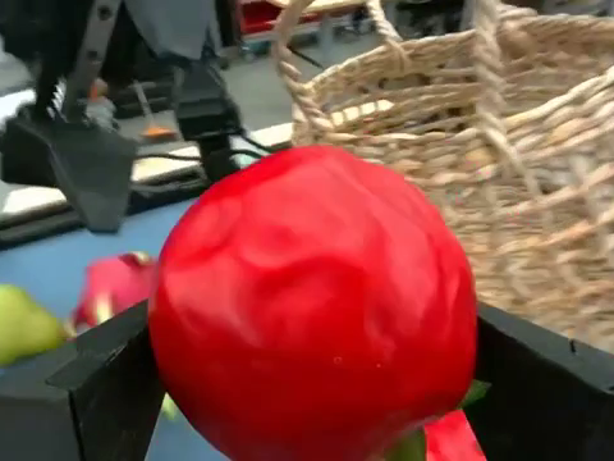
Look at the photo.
[request] If I wanted my jaws lined up with the basket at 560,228, how far would I slide sideways in cm?
[reply] right by 15.7 centimetres
[request] Project the fingertip-to-basket vector onto the approach axis: how long is it in cm?
[reply] 12.1 centimetres
[request] The glossy red fruit at 314,318 is how far from the camera in cm?
[reply] 5.9 centimetres
